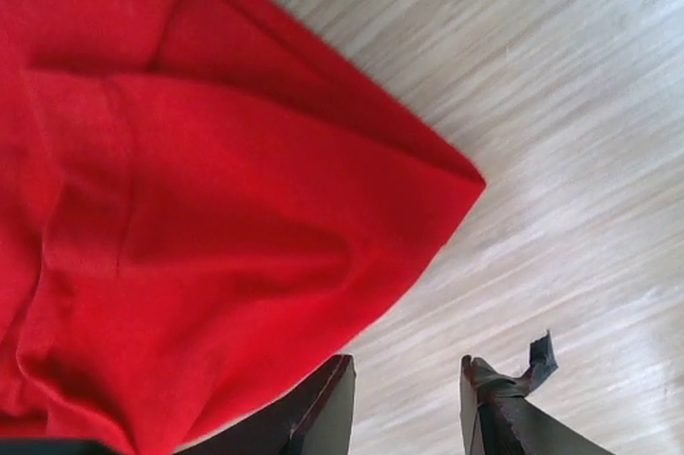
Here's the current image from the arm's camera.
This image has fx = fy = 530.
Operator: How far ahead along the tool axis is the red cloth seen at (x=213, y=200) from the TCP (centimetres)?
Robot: ~5.6 cm
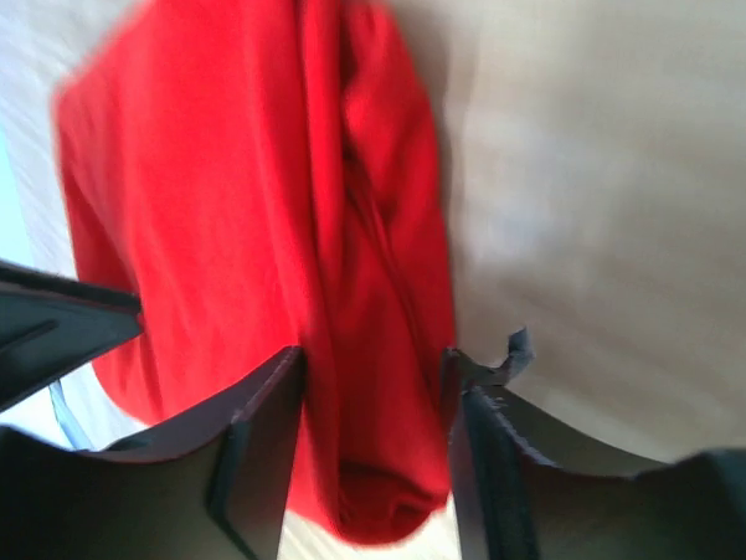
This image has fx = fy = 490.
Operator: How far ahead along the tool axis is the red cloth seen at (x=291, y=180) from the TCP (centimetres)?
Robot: ~2.7 cm
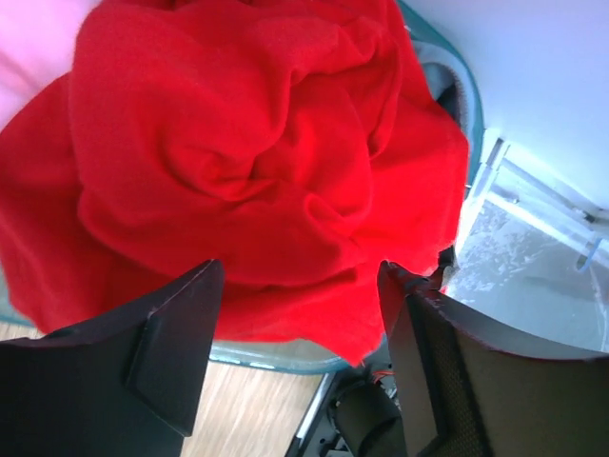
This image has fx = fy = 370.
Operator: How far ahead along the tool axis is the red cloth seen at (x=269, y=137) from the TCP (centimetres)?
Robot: ~5.1 cm
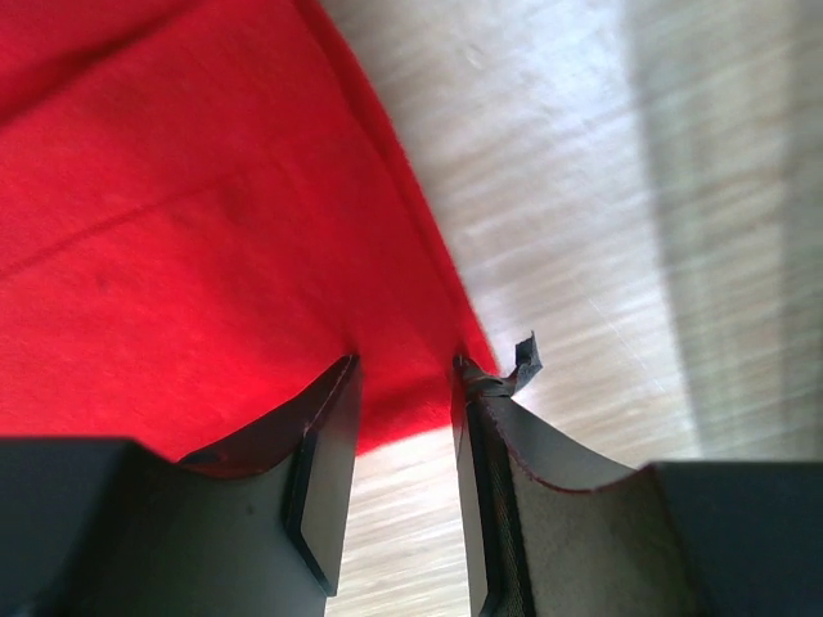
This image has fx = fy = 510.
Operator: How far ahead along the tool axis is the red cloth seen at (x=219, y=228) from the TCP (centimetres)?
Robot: ~1.1 cm
